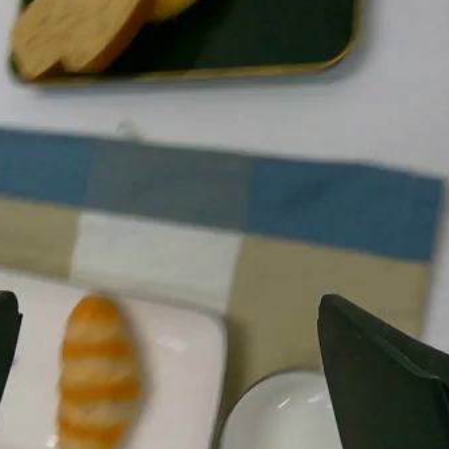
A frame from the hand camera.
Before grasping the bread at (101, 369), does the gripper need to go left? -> Yep
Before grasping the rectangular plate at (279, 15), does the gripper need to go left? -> Nope
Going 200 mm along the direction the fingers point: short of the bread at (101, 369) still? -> Nope
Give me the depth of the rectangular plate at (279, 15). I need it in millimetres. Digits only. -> 422
